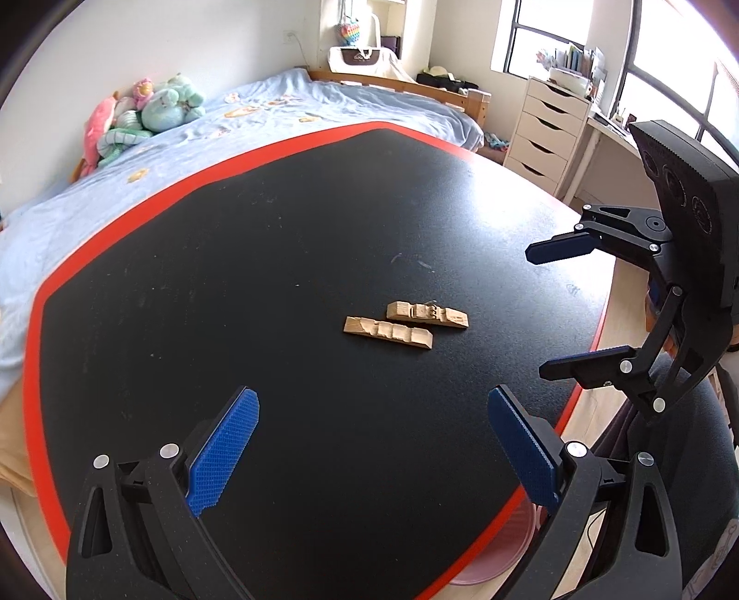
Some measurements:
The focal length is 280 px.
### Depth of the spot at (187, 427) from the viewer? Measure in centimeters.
13.9

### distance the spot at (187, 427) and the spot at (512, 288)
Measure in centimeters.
26.8

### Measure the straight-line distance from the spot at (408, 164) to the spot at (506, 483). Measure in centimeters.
38.2

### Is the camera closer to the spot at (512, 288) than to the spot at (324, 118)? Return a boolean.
true

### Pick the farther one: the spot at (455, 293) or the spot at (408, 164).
spot at (408, 164)

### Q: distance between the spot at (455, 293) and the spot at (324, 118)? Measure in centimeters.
77.1

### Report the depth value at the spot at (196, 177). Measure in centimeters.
32.5

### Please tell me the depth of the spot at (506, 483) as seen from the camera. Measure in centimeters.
13.2

